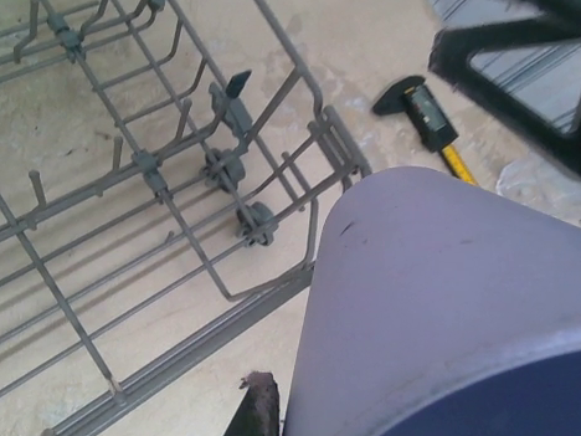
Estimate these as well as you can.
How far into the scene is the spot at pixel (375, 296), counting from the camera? The spot at pixel (375, 296) sits about 3.3 in away.
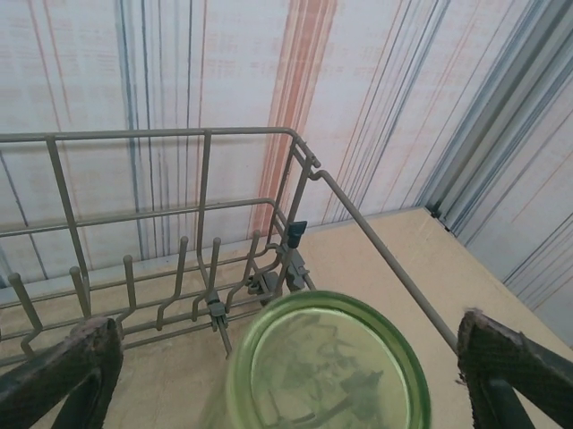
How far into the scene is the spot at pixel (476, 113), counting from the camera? The spot at pixel (476, 113) sits about 17.5 in away.
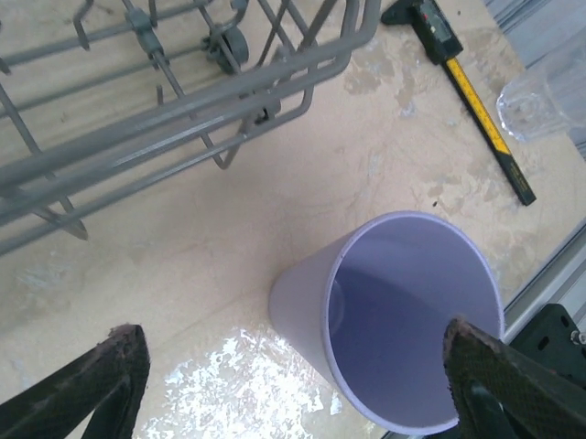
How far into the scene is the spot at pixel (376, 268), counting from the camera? The spot at pixel (376, 268) sits about 8.7 in away.
